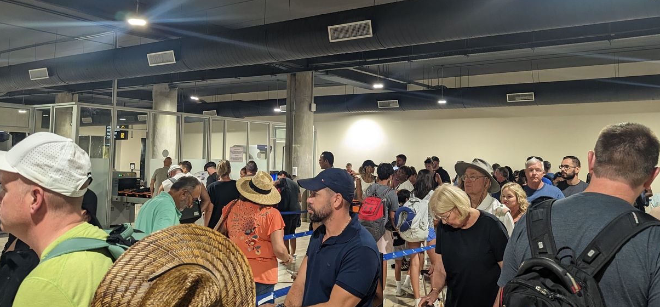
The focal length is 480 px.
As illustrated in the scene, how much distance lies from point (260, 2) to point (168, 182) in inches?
168

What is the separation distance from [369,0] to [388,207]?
3.95 m

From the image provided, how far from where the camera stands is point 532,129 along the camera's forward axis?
14.4m

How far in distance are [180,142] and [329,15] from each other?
6597 millimetres

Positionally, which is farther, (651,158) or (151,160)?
(151,160)

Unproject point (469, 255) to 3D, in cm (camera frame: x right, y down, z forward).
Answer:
(83, 60, 285)

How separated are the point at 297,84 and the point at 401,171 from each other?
18.5ft

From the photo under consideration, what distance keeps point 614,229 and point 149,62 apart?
9192 millimetres

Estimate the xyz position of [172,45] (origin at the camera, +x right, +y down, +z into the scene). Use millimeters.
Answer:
(-2871, -1979, 8851)

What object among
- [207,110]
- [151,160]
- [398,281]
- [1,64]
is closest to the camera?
[398,281]

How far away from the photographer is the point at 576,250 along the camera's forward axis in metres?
1.41

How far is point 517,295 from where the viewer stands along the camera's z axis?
139 cm

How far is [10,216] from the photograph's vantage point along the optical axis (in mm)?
1331

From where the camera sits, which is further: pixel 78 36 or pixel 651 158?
pixel 78 36

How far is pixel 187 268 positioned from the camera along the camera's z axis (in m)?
1.20

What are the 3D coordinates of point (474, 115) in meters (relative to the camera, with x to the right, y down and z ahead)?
(4.68, -1.21, 15.51)

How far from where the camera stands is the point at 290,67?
1171cm

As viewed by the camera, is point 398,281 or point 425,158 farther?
point 425,158

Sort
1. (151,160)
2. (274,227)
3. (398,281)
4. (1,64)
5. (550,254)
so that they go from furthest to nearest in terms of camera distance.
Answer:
1. (1,64)
2. (151,160)
3. (398,281)
4. (274,227)
5. (550,254)

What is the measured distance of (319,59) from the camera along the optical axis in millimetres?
11496

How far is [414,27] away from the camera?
6240mm

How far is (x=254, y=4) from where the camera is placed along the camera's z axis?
8743 millimetres

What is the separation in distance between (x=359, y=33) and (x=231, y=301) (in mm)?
5842
